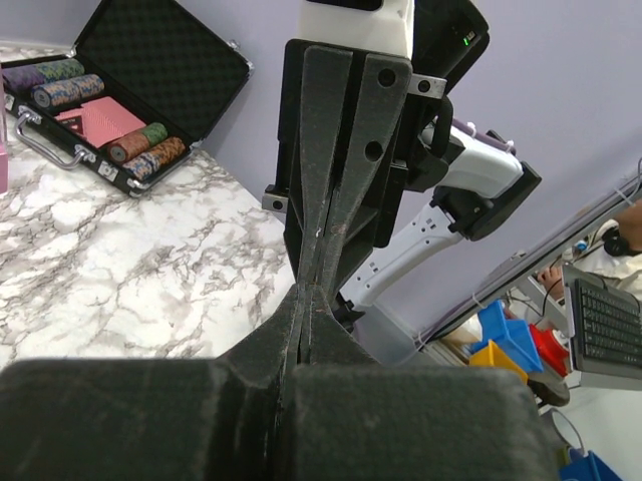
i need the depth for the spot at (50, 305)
About 473 millimeters.
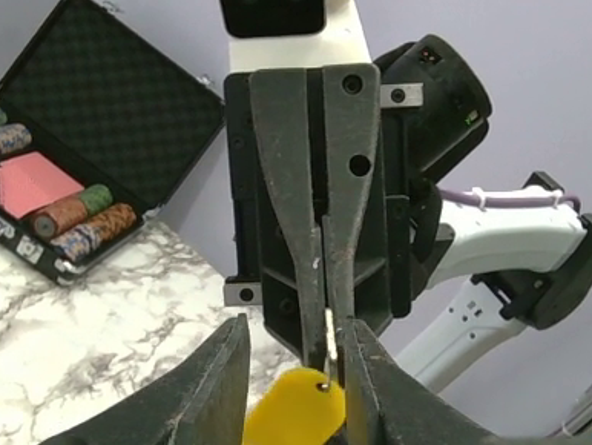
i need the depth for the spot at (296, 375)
About 162 millimeters.
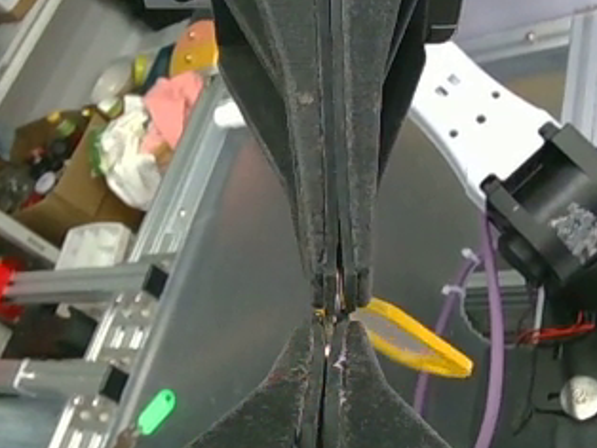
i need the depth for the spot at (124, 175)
About 2012 millimeters.
